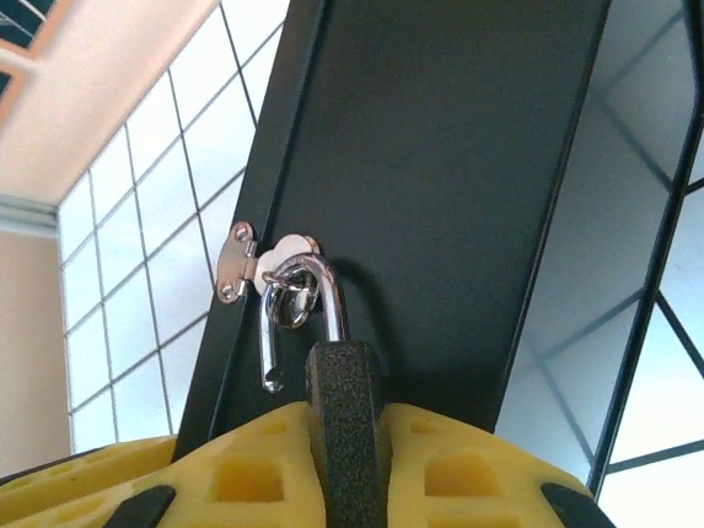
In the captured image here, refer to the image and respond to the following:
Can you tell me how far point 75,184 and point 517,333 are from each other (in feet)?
2.403

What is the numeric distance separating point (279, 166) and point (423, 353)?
0.061 m

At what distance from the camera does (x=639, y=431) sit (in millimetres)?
221

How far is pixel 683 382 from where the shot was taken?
21.3cm

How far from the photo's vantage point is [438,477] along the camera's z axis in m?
0.070

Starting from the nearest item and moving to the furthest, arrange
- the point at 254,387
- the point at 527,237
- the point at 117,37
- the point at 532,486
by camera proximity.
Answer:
1. the point at 532,486
2. the point at 527,237
3. the point at 254,387
4. the point at 117,37

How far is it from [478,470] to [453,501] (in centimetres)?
1.2

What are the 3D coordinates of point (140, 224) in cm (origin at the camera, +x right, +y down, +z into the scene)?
(-23.5, -4.4, 53.2)

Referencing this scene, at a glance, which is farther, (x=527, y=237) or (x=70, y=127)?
(x=70, y=127)

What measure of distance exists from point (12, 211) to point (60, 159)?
122 millimetres

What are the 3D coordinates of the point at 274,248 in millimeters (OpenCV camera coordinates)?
(-19, -4, 122)

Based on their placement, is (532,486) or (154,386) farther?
(154,386)

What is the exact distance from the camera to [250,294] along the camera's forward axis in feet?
0.413

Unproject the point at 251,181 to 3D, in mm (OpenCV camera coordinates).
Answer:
(-28, -23, 132)

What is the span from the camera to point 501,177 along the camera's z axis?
9.2cm

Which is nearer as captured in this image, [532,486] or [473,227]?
[532,486]

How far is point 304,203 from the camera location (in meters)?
0.119

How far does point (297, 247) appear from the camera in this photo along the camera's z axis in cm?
11.6

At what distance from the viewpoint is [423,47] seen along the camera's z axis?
0.343ft

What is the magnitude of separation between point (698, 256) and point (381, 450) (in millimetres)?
211

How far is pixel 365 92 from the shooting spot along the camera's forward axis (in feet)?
0.368

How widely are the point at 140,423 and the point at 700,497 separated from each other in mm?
452

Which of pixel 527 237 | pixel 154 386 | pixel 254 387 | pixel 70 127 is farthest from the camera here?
pixel 70 127
